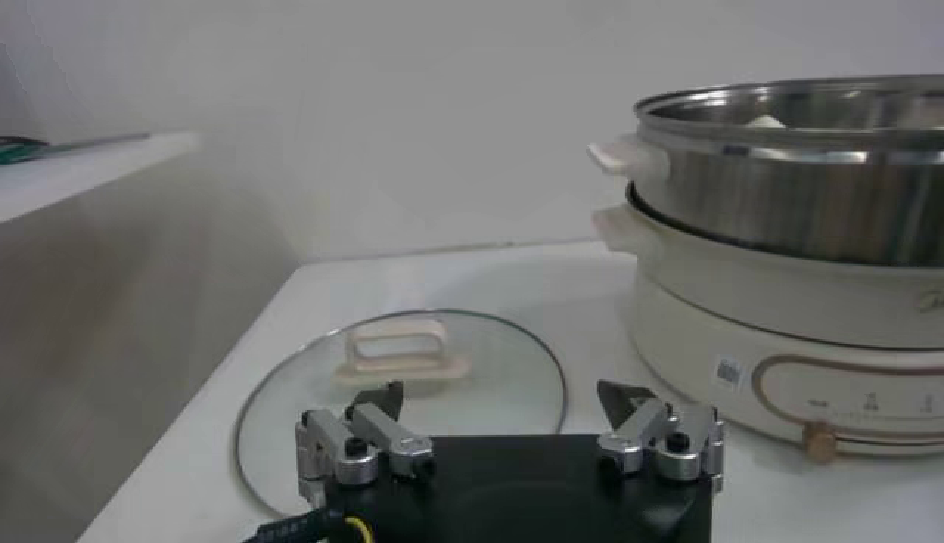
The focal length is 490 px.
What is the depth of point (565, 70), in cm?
63.4
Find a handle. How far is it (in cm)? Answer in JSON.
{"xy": [627, 157], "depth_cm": 35.6}
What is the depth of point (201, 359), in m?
0.806
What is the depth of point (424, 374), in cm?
41.6
